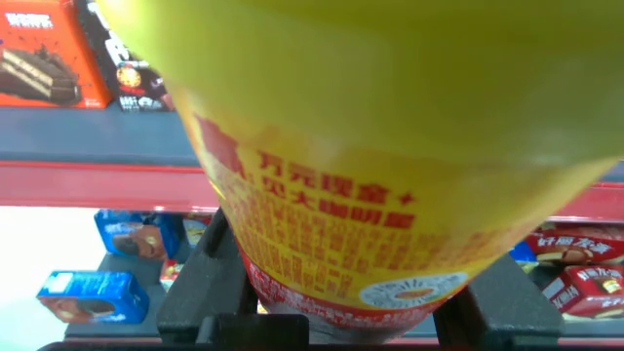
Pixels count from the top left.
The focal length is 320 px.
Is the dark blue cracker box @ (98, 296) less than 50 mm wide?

no

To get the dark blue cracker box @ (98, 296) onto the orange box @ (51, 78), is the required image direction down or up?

up

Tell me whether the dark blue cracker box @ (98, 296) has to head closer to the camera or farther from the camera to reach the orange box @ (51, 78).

closer

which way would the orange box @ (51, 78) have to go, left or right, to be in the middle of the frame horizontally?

right

